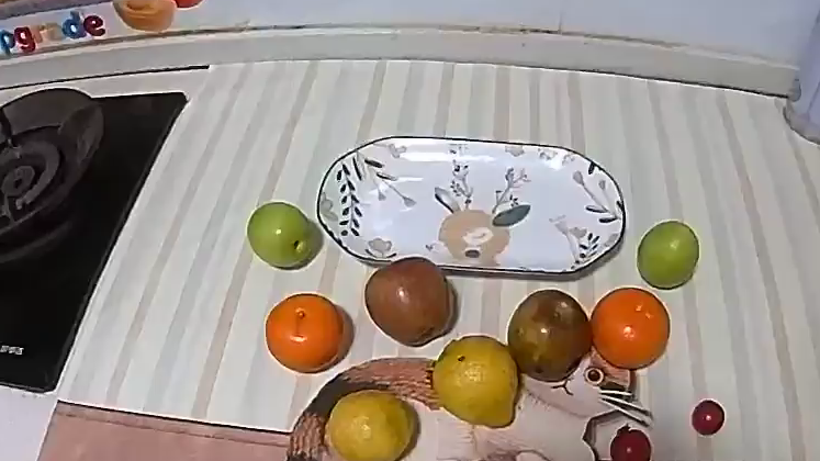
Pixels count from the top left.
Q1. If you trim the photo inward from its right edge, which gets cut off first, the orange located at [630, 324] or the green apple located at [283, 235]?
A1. the orange

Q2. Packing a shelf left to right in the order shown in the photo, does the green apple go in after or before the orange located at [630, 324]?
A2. before

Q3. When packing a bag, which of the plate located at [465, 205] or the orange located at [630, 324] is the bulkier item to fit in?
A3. the plate

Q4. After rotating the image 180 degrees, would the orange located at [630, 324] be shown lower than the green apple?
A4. no

